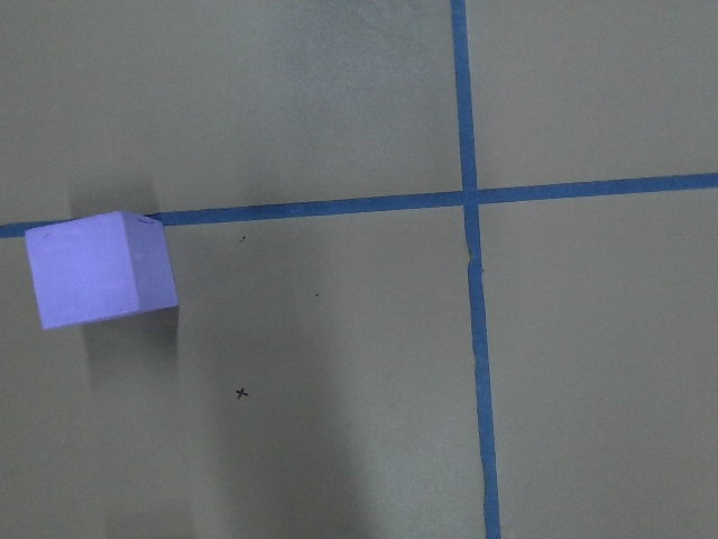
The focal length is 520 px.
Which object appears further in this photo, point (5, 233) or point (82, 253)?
point (5, 233)

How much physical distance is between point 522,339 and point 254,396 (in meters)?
0.187

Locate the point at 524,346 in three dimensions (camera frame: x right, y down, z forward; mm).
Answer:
(111, 53, 353)

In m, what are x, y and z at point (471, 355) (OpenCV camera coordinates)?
(0.076, 0.060, 0.353)

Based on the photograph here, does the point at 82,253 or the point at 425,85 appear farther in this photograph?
the point at 425,85

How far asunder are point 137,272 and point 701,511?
1.308 feet

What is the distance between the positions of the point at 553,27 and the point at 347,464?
0.331m

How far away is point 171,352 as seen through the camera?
0.358m

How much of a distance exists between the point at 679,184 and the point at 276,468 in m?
0.336

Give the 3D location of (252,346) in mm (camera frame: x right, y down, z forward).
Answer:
(-74, 54, 357)

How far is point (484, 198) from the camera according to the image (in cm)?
35.5

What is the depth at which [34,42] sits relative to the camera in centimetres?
36.3

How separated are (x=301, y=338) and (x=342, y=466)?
92 millimetres

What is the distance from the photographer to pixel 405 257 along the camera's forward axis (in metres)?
0.355

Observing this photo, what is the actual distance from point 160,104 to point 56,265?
132 millimetres

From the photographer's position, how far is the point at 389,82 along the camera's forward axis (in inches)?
14.08

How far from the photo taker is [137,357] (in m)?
0.358

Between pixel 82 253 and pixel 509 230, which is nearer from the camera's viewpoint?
pixel 82 253

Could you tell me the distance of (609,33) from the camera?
0.355 m

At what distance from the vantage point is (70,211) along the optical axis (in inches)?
14.21

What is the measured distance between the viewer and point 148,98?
36.1cm
